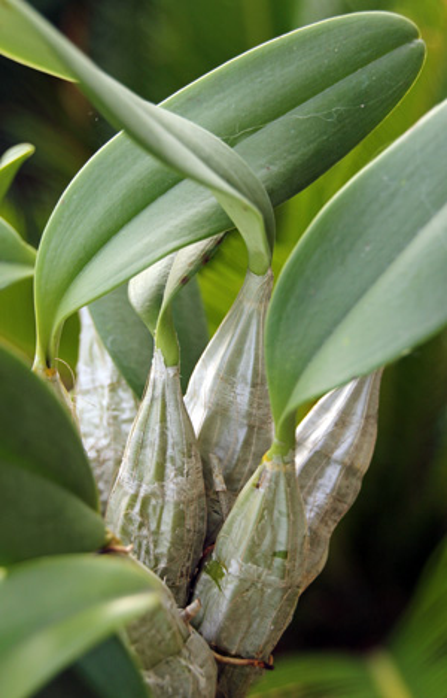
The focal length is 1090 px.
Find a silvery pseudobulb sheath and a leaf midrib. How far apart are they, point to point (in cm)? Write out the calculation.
Silvery pseudobulb sheath: at (233, 400), depth ≈ 35.7 cm
Leaf midrib: at (185, 179), depth ≈ 35.8 cm
Difference in the image plane ≈ 7.4 cm
Depth difference = 35.8 − 35.7 = 0.1 cm
Total distance = √(difference in the image plane² + depth difference²) = √(7.4² + 0.1²) = 7.4 cm
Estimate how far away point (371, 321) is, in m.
0.292
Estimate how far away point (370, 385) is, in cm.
36.2
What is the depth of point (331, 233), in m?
0.311
